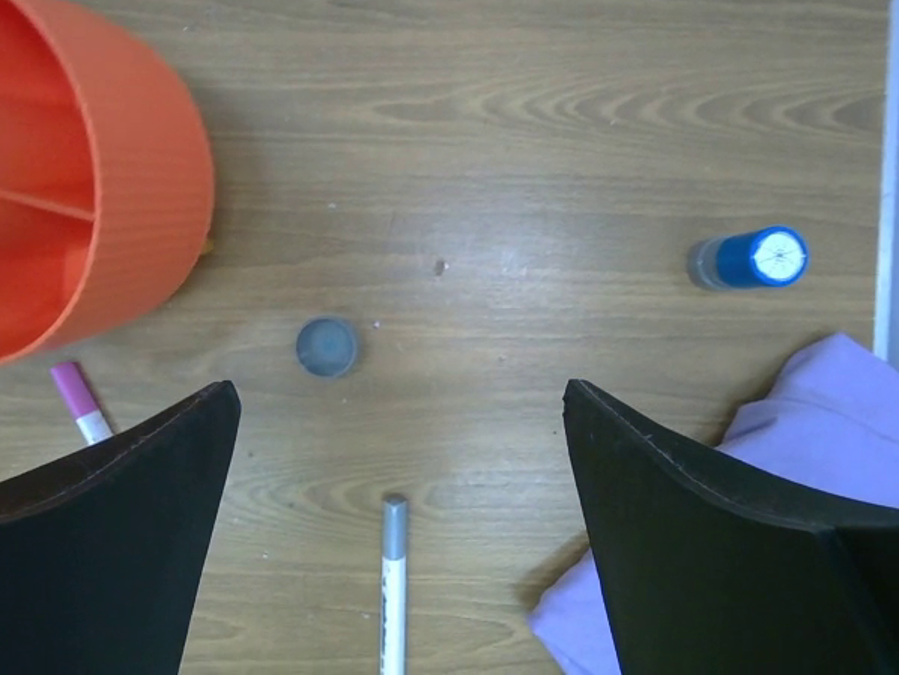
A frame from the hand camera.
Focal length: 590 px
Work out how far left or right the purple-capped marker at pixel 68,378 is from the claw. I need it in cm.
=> 18.0 to the left
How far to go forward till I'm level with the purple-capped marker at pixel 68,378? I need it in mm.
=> 95
